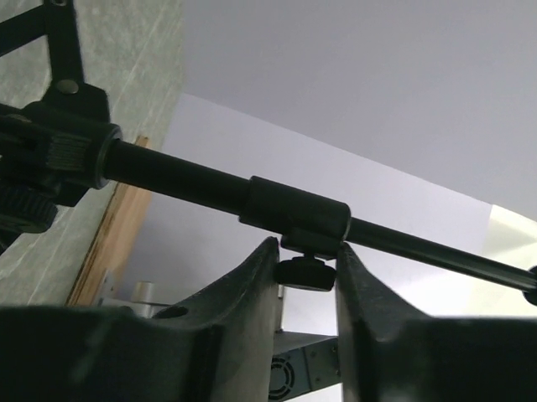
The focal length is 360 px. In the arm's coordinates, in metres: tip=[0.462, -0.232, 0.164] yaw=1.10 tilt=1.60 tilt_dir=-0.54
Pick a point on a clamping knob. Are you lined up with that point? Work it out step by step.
Clamping knob: at (9, 208)
Spot straight below the gripper: (308, 245)
Offset right in the image ≈ 0.021 m (as if seen from straight overhead; perspective puts the point's pixel left of the landing spot)
Offset up in the image ≈ 0.021 m
Image right, in the arm's axes = (cos(yaw), sin(yaw)) = (cos(1.10), sin(1.10)) = (0.454, 0.891)
Image up, in the arm's axes = (-sin(yaw), cos(yaw)) = (-0.891, 0.454)
Move = offset right × image right + offset up × image up = 0.021 × (0.454, 0.891) + 0.021 × (-0.891, 0.454) = (-0.009, 0.028) m
Target = tip + move = (0.462, -0.232) + (-0.009, 0.028) = (0.453, -0.204) m
Distance to move = √((-0.009)² + 0.028²) = 0.029 m
Lined up (within 0.02 m)? 0.029 ≥ 0.02, so no
